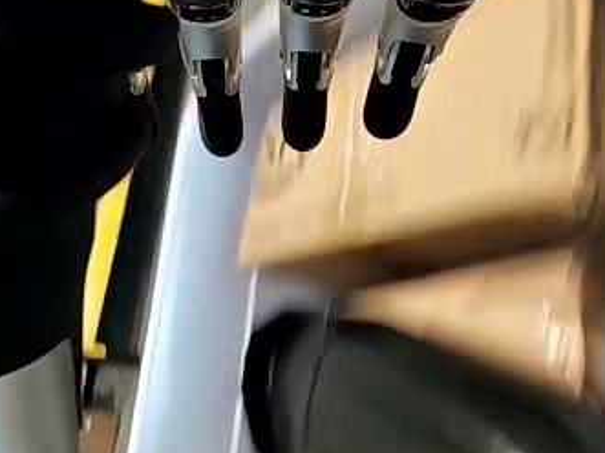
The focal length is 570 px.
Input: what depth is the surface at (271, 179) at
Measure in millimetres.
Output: 394 millimetres
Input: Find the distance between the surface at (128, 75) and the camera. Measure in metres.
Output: 0.061 metres
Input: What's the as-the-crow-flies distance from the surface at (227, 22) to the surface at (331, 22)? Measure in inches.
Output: 0.9 inches
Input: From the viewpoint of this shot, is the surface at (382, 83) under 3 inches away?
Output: nope
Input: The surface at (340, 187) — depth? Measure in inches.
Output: 12.9 inches
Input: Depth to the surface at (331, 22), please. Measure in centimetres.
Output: 13.1 centimetres
